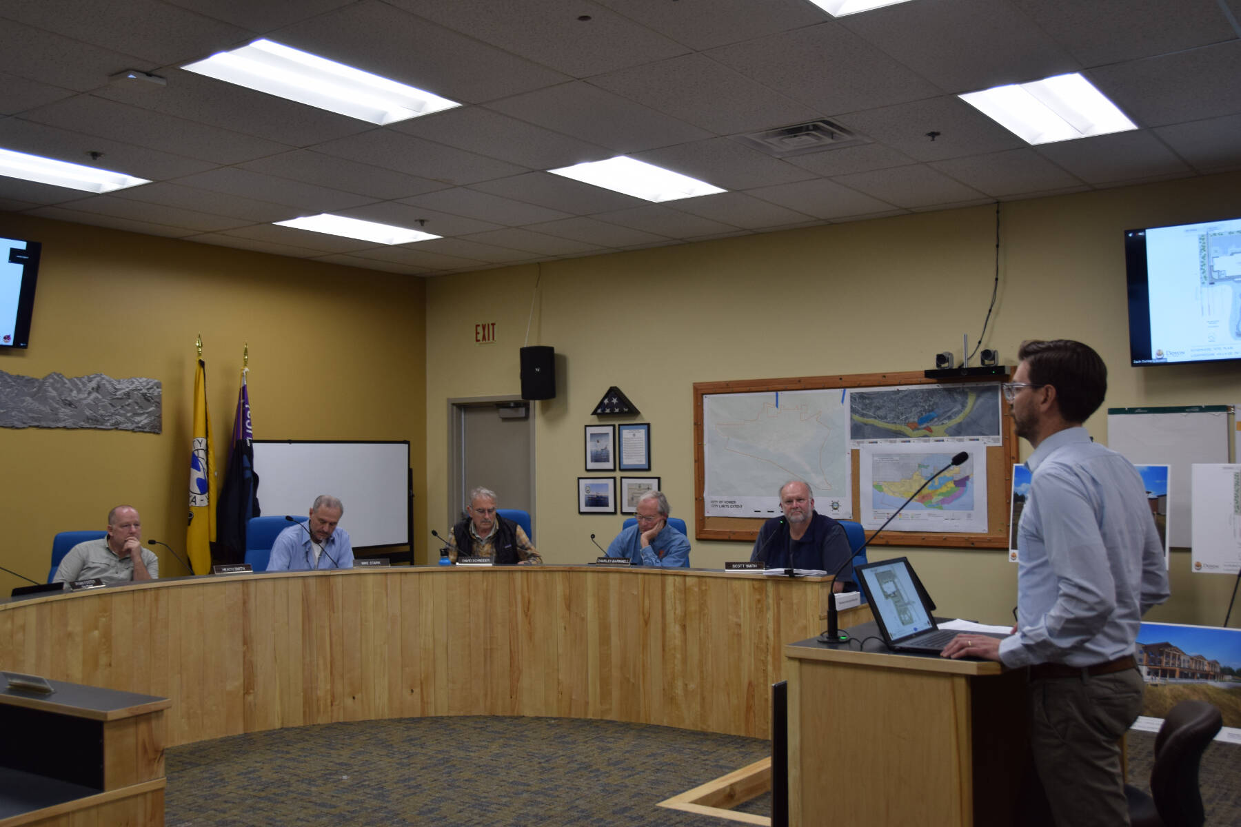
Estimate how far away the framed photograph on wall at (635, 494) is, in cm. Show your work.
Endpoints: (619, 489), (660, 489)
Physical size ≈ 28.6 cm
Size in pixels = 660 - 619 = 41 px
Focal length ≈ 1060 px
Distance from the camera = focal length * physical size / size in pixels = 1060 * 28.6 / 41 = 739.4 cm
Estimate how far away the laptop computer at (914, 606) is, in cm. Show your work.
Endpoints: (867, 563), (936, 656)
Physical size ≈ 30.0 cm
Size in pixels = sqrt((936 - 867)^2 + (656 - 563)^2) = 116 px
Distance from the camera = focal length * physical size / size in pixels = 1060 * 30.0 / 116 = 274.1 cm
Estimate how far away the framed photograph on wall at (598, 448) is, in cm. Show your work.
Endpoints: (600, 424), (600, 471)
Physical size ≈ 34.2 cm
Size in pixels = 471 - 424 = 47 px
Distance from the camera = focal length * physical size / size in pixels = 1060 * 34.2 / 47 = 771.3 cm
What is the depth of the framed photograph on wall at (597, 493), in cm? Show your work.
Endpoints: (578, 495), (616, 495)
Physical size ≈ 28.2 cm
Size in pixels = 616 - 578 = 38 px
Distance from the camera = focal length * physical size / size in pixels = 1060 * 28.2 / 38 = 786.6 cm
